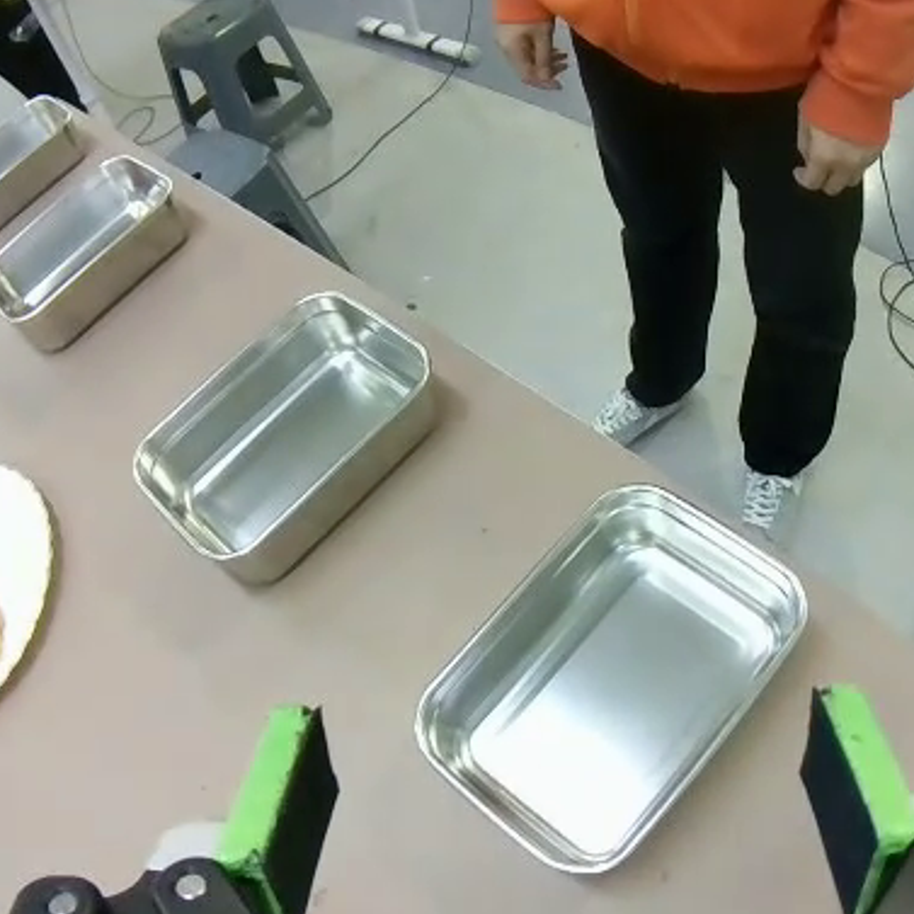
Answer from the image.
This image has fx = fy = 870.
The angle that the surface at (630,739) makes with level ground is 0°.
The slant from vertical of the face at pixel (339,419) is 89°.
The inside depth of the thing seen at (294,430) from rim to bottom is 0.05 m.
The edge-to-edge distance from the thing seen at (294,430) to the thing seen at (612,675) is 0.13 m.
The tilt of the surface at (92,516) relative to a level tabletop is 0°.
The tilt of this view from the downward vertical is 35°.
